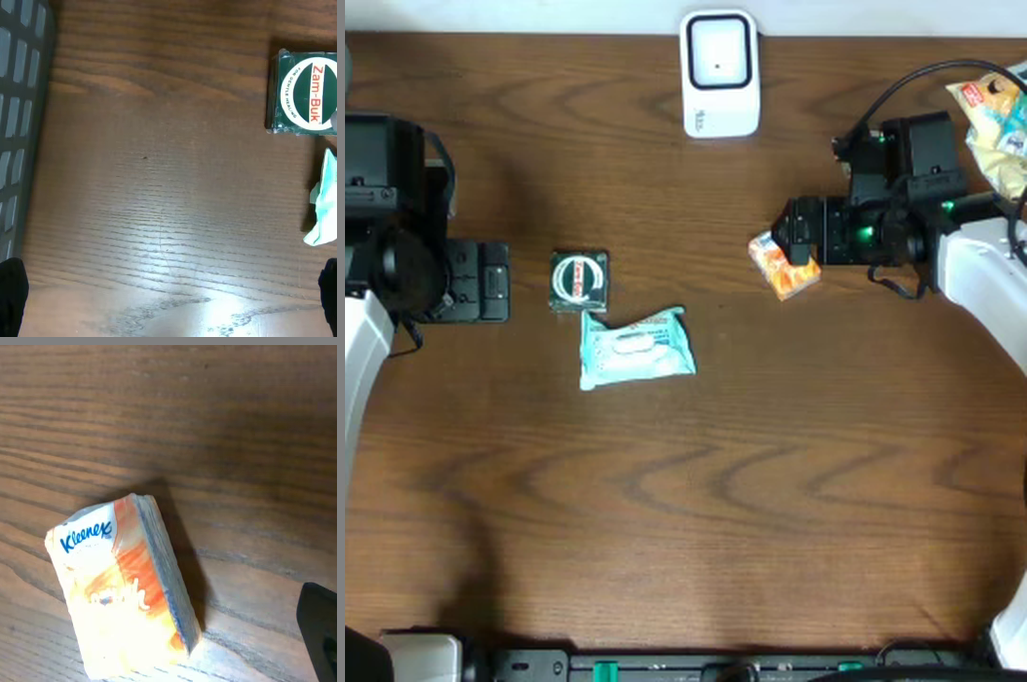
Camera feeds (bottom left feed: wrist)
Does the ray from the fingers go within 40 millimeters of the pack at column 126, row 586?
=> Yes
